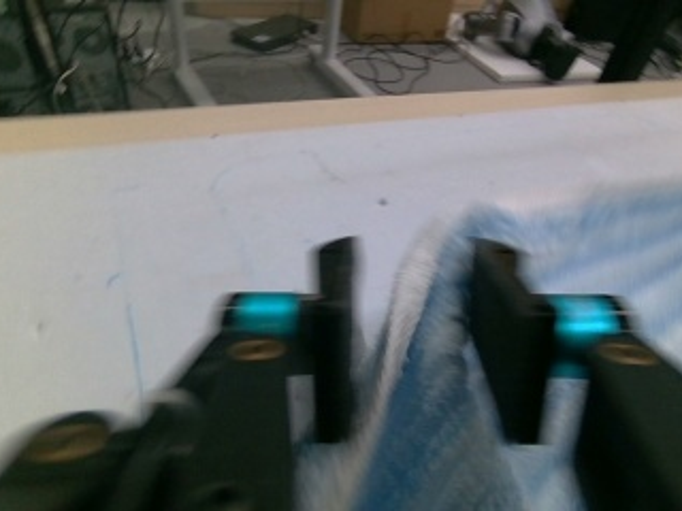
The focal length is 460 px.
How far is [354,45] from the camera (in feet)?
7.31

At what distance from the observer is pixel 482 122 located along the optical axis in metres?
0.38

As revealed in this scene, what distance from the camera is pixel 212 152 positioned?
301mm

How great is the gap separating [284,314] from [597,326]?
2.09 inches

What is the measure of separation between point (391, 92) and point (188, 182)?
69.62 inches

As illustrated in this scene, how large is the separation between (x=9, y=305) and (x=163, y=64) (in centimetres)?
181.2

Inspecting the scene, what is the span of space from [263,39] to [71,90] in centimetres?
93.0

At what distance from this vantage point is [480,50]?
230.8 centimetres

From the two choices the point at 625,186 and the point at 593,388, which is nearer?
the point at 593,388

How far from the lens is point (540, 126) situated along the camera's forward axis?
38.4 centimetres

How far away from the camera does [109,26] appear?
4.363ft

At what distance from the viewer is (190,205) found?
26.1 centimetres

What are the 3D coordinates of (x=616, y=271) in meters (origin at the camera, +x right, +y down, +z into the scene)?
(0.158, 0.009, 0.254)

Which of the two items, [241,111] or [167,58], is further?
[167,58]

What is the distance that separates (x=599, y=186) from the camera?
0.33 m

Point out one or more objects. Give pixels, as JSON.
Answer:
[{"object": "cloth", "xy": [663, 245]}]

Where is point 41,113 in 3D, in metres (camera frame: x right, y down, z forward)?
(-0.828, -0.394, 1.328)

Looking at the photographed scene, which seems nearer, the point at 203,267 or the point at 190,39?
the point at 203,267
